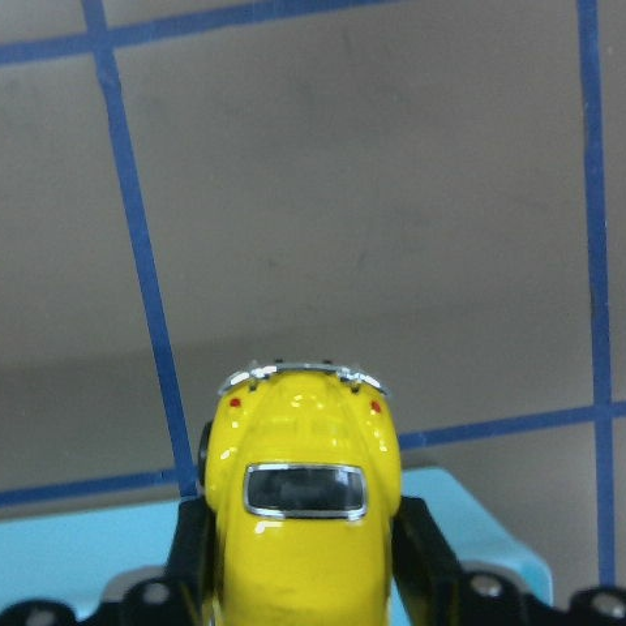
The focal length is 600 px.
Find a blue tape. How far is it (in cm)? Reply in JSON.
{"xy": [148, 479], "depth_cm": 34.9}
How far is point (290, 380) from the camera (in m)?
0.154
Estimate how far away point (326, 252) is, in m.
0.322
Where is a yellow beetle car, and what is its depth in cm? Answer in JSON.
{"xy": [299, 449], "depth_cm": 13.6}
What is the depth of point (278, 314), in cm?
32.9
